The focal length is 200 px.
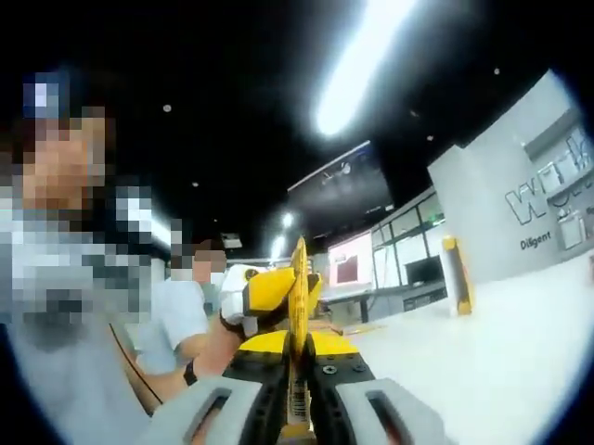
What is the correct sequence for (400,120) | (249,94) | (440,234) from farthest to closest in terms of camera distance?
(440,234) → (400,120) → (249,94)

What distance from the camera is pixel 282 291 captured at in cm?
14.5

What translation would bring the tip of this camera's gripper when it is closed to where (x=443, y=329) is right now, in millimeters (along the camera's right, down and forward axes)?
(331, 156, 206)

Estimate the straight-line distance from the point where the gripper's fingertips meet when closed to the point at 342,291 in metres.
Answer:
0.648

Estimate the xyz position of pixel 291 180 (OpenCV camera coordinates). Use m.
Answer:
(-0.129, -0.992, 3.038)

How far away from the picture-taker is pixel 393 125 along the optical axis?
2002mm

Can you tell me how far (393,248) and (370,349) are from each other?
4539mm

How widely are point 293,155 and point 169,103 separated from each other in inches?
71.20

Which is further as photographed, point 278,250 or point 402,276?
point 278,250

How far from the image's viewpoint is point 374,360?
291mm

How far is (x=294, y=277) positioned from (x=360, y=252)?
74.5cm

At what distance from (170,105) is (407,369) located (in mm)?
2581

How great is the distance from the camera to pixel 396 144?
2.313 meters

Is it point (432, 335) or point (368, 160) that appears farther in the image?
point (368, 160)

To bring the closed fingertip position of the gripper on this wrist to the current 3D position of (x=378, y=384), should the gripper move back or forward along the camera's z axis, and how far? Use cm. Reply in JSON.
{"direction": "back", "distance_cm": 7.5}

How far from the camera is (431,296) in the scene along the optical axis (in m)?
2.052

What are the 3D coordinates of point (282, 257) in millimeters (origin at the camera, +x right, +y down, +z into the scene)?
(-468, 434, 5259)

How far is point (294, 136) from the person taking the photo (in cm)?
220.3

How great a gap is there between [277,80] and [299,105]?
41.6cm

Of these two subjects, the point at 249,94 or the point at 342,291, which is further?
the point at 249,94

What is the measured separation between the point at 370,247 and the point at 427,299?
196.9 centimetres

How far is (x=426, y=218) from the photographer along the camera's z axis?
3.404 meters

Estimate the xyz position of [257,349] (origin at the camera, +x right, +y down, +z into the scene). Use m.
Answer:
(-0.021, 0.055, 0.086)

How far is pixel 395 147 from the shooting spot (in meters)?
2.386

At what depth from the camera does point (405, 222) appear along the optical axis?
13.271 feet

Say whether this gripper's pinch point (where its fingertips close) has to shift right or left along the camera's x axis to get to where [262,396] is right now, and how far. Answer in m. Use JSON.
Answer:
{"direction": "left", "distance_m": 0.024}

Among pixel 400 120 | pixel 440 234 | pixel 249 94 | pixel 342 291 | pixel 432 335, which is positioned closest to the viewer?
pixel 432 335
